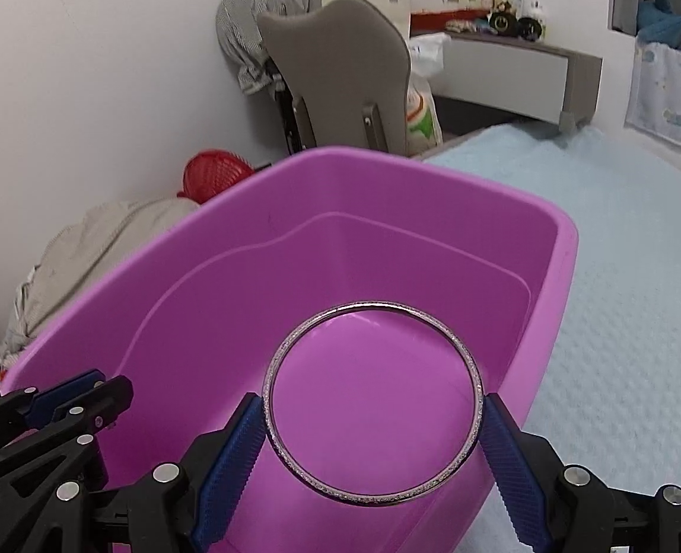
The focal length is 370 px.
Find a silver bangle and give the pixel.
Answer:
[302, 336]

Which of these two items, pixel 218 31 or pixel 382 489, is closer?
pixel 382 489

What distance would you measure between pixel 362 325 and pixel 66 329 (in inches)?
11.80

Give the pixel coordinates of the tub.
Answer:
(541, 290)

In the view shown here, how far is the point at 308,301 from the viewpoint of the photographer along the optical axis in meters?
0.392

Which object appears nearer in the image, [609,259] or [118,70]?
[609,259]

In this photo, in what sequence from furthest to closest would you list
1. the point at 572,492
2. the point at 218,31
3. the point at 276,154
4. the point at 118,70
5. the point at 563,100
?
the point at 276,154 → the point at 218,31 → the point at 118,70 → the point at 563,100 → the point at 572,492

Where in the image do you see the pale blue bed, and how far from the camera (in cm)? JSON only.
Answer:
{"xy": [665, 295], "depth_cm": 37.8}

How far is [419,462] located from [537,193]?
0.545 m

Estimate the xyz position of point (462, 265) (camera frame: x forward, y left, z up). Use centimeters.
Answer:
(30.2, -10.4, 1.1)

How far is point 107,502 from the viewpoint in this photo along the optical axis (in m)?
0.064

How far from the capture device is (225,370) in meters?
0.324

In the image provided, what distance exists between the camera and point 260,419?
10.9 centimetres

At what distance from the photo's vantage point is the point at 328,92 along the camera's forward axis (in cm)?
83.3

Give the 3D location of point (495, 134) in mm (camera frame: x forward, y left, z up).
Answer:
(825, -385, 375)

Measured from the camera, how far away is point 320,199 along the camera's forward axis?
1.159ft

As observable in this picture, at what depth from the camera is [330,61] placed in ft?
2.412

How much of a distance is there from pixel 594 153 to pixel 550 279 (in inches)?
34.94

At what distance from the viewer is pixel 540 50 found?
65.6 centimetres

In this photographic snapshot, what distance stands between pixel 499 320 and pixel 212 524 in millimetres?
285
